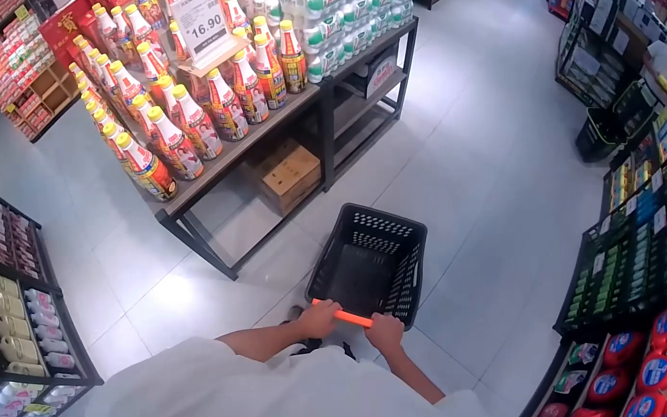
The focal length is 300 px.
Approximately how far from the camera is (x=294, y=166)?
1.528 m

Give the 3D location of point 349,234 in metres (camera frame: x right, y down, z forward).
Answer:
(0.078, 0.127, 1.456)

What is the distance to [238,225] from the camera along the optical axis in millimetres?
1701

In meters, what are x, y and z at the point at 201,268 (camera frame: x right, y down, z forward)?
(-0.770, 0.367, 1.616)

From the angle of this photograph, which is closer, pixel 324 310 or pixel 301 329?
pixel 301 329

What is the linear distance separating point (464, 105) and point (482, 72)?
23.27 inches

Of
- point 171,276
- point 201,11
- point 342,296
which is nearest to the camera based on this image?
point 201,11

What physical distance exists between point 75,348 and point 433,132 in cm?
288.6

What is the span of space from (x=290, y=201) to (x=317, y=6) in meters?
1.014

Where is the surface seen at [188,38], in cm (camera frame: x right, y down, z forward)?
(-37.2, -45.9, 62.8)

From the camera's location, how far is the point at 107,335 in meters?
1.355

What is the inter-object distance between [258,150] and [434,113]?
131.3 cm

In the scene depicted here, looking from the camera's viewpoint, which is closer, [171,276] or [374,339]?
[374,339]

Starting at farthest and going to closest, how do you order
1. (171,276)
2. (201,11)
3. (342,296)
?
(171,276), (342,296), (201,11)

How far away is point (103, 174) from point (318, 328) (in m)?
2.256

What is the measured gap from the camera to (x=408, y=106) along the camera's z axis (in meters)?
2.060

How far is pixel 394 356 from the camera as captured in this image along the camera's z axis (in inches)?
23.97

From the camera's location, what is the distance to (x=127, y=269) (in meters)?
1.630

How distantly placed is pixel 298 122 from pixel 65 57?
4.913ft

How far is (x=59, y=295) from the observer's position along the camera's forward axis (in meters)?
1.422

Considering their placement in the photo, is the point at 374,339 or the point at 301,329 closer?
the point at 301,329

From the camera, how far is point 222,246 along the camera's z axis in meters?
1.636

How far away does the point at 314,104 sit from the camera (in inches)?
50.51
